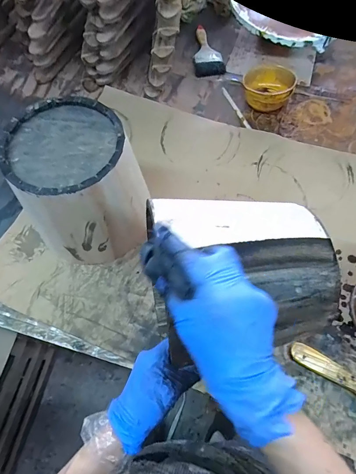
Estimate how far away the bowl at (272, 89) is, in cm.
70.5
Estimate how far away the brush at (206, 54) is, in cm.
80.0
